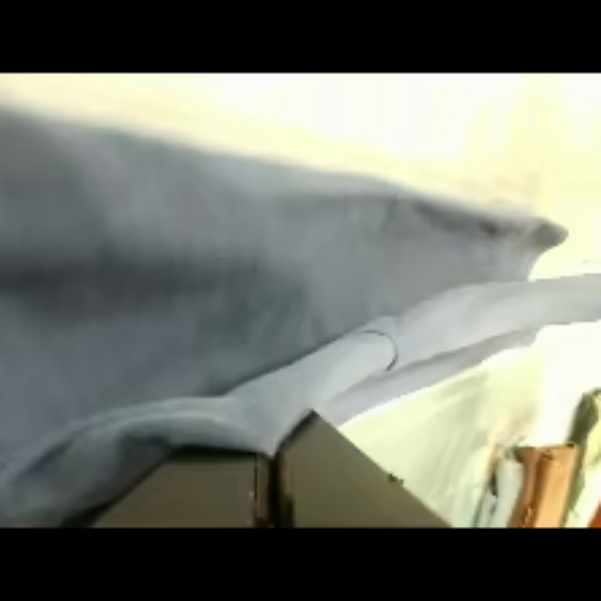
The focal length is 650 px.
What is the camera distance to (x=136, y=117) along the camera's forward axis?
0.238 m

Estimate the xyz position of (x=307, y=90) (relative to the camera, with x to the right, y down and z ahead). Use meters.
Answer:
(0.003, -0.101, 0.313)

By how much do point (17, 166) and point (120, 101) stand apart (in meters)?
0.047

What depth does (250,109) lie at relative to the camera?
0.285m

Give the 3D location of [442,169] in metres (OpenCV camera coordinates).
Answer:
(0.097, -0.090, 0.448)

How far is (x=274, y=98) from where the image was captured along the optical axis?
29.6cm

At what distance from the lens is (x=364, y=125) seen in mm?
359

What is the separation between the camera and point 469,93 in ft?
1.482

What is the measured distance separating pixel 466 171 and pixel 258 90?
239mm

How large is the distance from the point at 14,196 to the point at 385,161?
23.3 cm

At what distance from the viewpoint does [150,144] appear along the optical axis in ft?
0.804

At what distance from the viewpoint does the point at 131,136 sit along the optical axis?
238 millimetres

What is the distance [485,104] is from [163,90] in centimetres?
30.3

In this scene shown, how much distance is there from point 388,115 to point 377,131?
1.4 cm

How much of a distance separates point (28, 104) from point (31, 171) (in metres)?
0.021

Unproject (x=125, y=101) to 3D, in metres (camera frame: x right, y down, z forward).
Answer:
(-0.063, -0.072, 0.233)

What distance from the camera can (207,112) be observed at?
0.265 metres

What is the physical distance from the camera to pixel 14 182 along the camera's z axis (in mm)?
205
